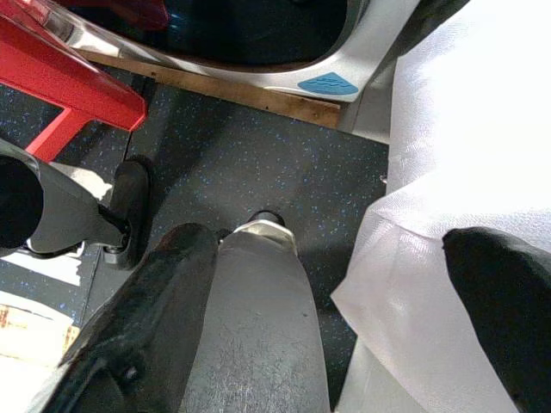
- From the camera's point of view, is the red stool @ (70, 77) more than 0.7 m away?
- no
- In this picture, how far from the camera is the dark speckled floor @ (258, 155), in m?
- around 0.600 m
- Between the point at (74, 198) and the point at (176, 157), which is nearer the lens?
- the point at (74, 198)
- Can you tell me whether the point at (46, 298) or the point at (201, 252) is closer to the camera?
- the point at (201, 252)
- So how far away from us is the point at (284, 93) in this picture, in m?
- around 0.641 m
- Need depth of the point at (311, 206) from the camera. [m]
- around 0.597 m
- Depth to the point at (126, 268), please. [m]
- around 0.601 m
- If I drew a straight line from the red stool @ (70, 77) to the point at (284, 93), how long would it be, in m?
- around 0.346 m
